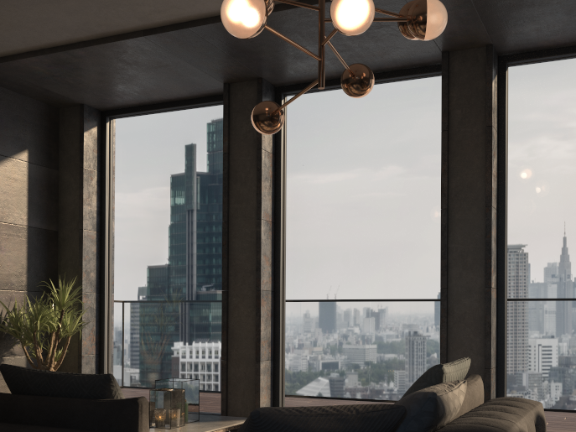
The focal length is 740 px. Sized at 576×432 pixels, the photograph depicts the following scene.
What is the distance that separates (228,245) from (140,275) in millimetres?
1180

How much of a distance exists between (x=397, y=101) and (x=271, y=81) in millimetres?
1119

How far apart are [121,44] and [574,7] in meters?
3.20

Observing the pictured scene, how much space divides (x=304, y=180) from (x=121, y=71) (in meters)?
1.77

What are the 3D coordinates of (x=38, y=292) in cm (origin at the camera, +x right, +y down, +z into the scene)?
(-236, 72, 697)

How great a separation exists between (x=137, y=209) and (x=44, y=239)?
0.93m

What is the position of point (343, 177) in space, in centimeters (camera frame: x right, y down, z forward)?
(47, -32, 638)

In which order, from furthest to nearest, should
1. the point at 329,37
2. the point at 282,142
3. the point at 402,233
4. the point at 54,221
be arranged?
the point at 54,221 > the point at 282,142 > the point at 402,233 > the point at 329,37

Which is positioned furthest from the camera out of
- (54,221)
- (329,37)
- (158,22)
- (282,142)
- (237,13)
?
(54,221)

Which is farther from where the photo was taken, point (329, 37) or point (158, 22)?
point (158, 22)

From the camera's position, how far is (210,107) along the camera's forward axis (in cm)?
704

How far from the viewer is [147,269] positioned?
7.12 meters

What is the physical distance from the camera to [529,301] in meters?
5.61

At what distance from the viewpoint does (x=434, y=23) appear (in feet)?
11.7

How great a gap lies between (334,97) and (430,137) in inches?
36.9

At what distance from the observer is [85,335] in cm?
702

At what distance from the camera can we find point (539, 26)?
5371 millimetres

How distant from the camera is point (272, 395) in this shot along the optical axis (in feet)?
20.8

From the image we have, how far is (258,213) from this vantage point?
635 cm

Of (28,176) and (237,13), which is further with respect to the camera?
(28,176)

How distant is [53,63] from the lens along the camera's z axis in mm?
6186

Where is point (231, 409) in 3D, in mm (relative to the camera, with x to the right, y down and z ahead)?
(-487, 1666, 6247)
